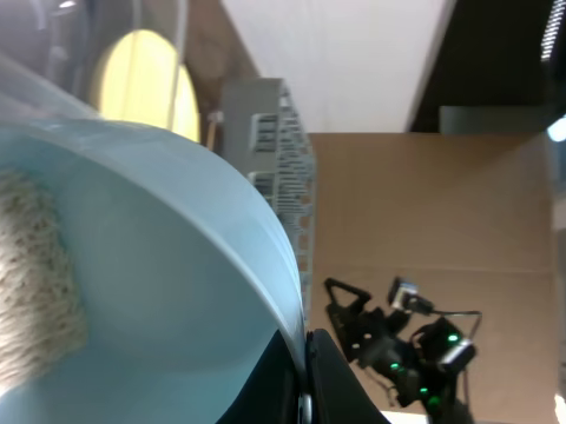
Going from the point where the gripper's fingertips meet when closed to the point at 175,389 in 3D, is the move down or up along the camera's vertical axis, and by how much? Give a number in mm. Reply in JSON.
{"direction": "down", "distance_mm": 31}

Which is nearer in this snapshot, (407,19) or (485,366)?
(407,19)

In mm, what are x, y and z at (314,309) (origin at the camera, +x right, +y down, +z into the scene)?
(93, 288, 1132)

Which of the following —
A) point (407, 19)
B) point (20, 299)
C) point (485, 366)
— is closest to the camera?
point (20, 299)

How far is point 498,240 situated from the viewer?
1082 mm

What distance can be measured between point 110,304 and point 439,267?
1.09 metres

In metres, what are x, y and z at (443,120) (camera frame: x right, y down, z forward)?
(0.496, -0.281, 1.158)

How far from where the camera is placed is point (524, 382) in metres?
1.02

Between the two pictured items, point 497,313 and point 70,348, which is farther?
point 497,313

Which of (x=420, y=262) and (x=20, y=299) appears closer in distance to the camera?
(x=20, y=299)

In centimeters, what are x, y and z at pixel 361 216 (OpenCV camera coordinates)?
(23.7, 1.3, 114.8)

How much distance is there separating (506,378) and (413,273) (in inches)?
14.82

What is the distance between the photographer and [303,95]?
0.95 m

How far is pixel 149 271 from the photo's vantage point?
0.466 feet

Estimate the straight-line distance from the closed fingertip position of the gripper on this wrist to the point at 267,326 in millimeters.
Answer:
39

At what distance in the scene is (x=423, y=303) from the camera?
55.8cm

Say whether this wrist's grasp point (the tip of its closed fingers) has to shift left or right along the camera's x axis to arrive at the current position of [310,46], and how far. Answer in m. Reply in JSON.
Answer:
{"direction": "right", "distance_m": 0.052}

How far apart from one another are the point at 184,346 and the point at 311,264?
100.8 cm

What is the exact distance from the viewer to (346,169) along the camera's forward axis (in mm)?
1175

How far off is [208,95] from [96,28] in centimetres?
25.4

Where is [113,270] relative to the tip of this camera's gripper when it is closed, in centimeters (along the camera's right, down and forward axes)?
(-6.5, -1.3, 4.7)

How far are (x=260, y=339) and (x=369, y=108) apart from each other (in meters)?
0.97

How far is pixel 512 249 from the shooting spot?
107.5cm

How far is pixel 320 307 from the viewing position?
112.8 centimetres

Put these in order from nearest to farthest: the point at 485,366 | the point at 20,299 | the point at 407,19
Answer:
the point at 20,299 → the point at 407,19 → the point at 485,366

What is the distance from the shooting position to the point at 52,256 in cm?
13.5

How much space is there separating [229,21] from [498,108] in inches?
35.07
